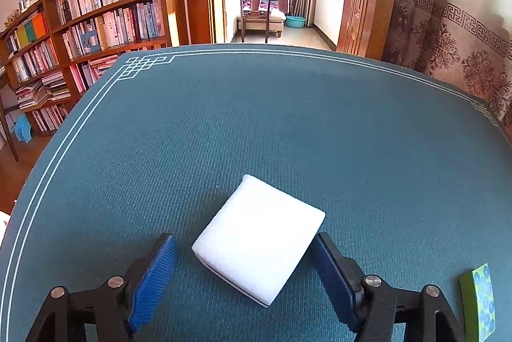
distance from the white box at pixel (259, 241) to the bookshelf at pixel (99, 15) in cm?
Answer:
approximately 134.3 centimeters
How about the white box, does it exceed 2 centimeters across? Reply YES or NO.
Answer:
YES
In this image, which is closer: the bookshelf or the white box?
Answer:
the white box
